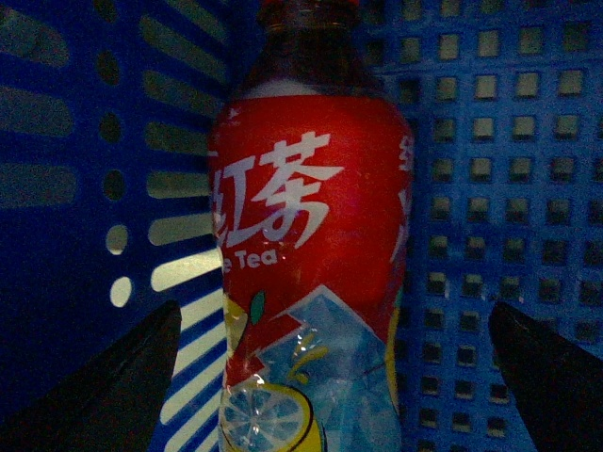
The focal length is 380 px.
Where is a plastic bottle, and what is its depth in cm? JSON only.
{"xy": [301, 255], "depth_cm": 10.1}
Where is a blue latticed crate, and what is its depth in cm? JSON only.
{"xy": [490, 142], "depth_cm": 13.9}
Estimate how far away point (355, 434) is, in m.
0.105
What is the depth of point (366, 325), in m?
0.105
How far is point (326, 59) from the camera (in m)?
0.105
